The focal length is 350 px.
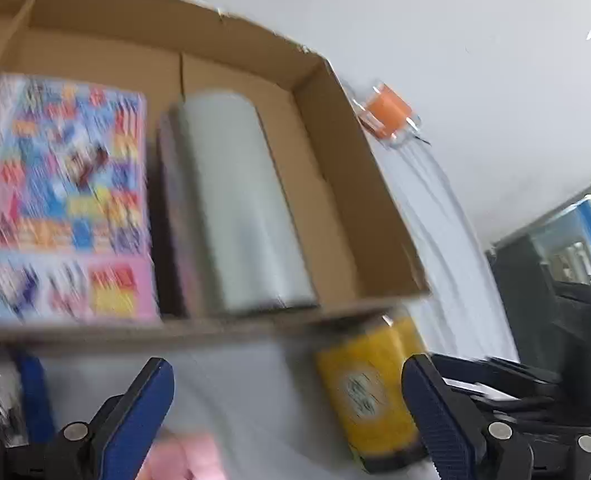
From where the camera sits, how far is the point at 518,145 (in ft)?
3.371

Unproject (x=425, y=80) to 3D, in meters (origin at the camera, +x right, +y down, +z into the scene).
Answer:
(0.282, -0.348, 0.655)

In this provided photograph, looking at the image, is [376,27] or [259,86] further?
[376,27]

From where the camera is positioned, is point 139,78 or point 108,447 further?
point 139,78

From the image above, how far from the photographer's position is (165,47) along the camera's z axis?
321mm

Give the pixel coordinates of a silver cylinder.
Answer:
(241, 202)

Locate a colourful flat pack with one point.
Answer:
(56, 197)

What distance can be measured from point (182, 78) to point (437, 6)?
0.466 m

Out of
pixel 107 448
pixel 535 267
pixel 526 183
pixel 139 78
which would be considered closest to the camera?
pixel 107 448

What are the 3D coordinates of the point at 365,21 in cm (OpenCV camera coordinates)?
(11.7, -36.4, 48.2)

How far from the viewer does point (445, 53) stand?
0.587m

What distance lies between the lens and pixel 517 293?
91.29 inches

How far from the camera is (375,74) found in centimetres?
61.2

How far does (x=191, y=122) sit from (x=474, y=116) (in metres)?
0.864

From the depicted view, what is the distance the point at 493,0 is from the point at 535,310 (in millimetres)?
2499

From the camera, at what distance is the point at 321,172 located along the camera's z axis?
39.4 cm

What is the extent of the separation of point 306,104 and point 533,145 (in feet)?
3.615

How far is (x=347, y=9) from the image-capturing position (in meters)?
0.453

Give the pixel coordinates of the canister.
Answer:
[367, 398]

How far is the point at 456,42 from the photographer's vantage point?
562 millimetres
